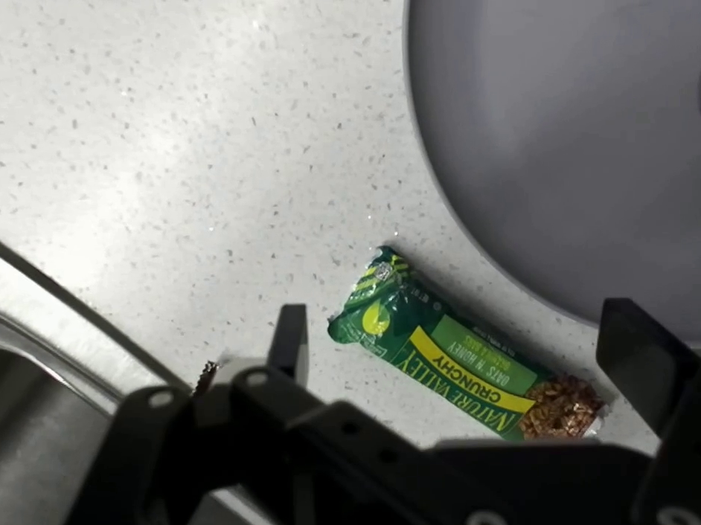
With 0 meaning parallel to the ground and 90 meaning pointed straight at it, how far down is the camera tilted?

73°

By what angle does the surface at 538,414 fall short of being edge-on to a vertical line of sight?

81°

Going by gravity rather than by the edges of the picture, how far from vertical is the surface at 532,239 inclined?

70°

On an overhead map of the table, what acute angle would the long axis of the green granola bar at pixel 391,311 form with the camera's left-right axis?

33°

